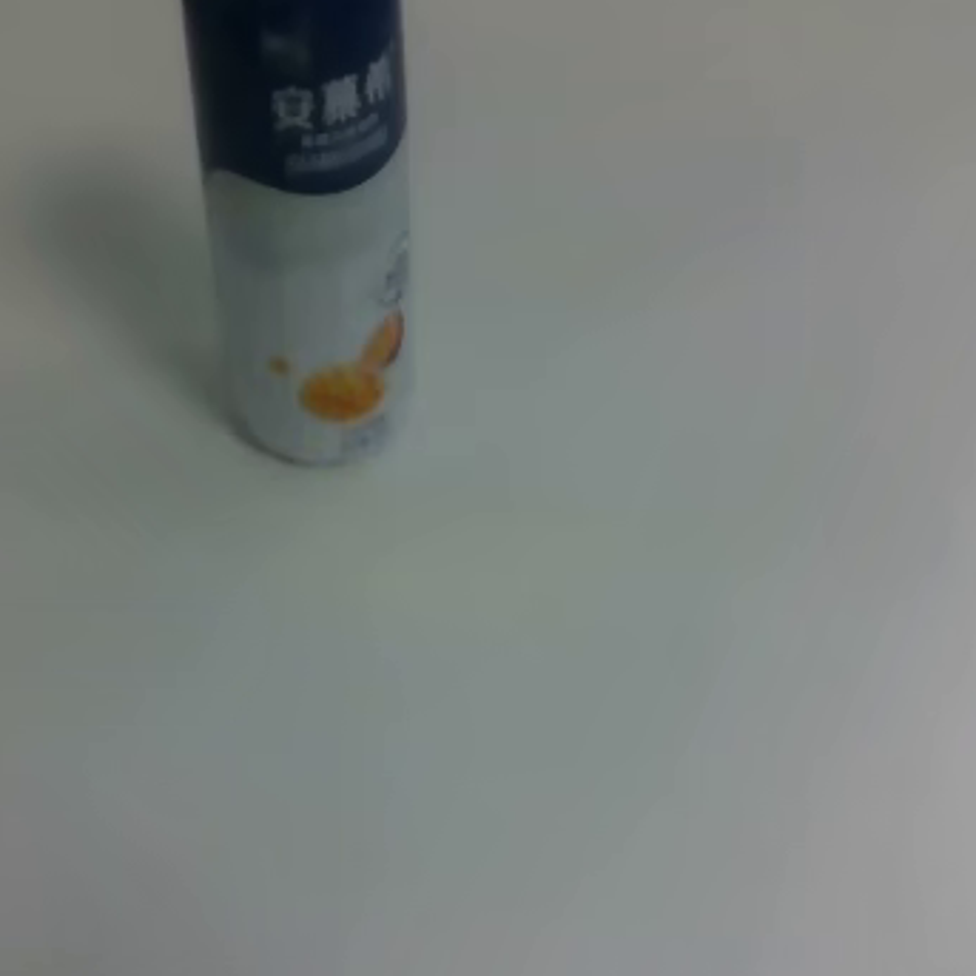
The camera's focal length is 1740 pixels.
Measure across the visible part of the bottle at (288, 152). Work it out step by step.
Actual size ≈ 4.4 cm
Edge pixels: (199, 154), (398, 151)
Size in the image = √((398 − 199)² + (154 − 151)²) = 199 px
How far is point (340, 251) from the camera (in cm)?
39.8
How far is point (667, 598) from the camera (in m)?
0.439
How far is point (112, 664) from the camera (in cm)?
43.2
